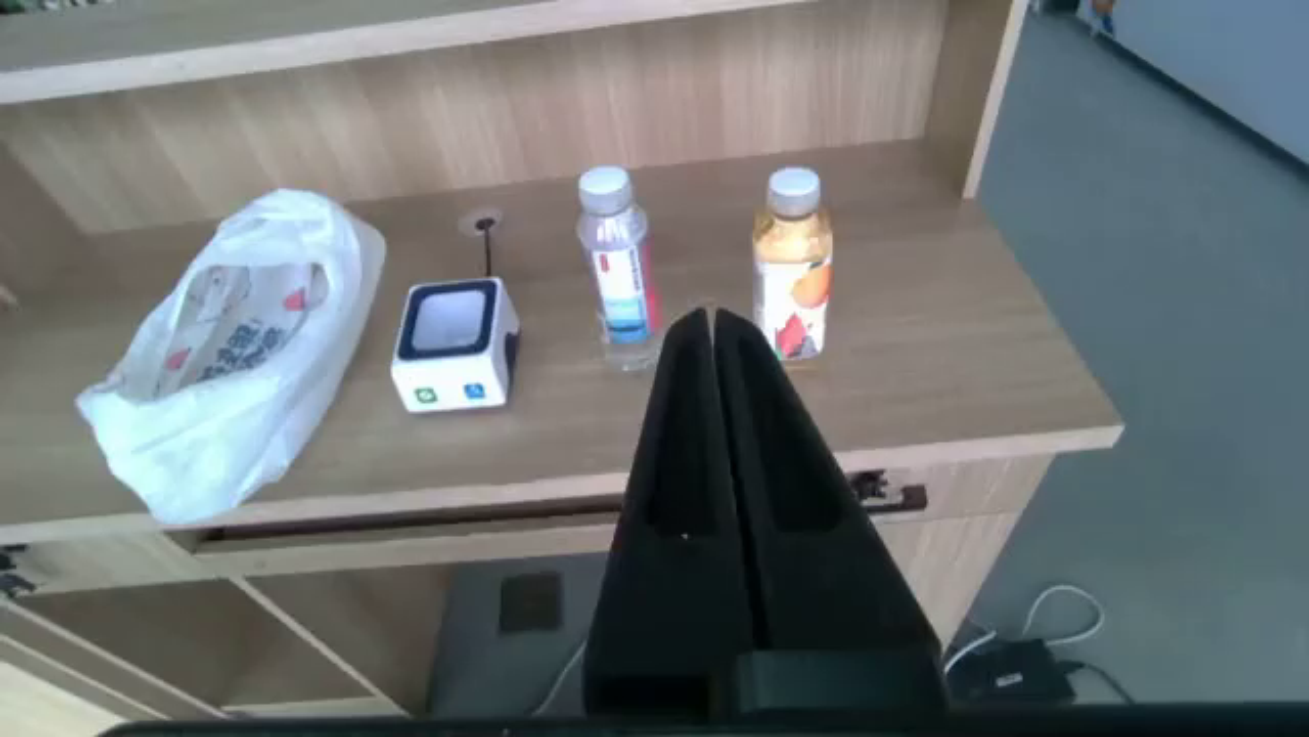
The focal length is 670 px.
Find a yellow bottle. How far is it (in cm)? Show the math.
Location: (794, 267)
Opposite edges: (753, 263), (831, 263)
Span in the image = 831 − 753 = 78 px
Actual span ≈ 6.4 cm
Depth = focal length × actual span ÷ span in the image = 670 × 6.4 ÷ 78 = 55.0 cm
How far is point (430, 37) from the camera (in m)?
0.589
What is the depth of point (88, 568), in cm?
69.0
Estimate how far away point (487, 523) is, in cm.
65.7
